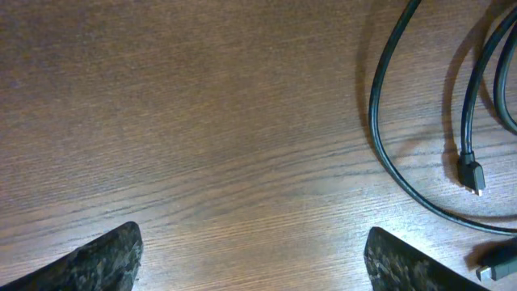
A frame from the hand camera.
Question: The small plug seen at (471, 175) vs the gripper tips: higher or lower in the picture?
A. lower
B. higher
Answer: B

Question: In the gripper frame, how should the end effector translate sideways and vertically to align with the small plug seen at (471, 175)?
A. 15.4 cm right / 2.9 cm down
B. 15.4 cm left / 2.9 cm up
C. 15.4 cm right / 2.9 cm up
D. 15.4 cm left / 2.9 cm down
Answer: A

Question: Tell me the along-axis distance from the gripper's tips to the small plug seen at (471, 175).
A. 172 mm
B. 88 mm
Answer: B

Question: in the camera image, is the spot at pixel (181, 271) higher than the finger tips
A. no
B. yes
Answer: A

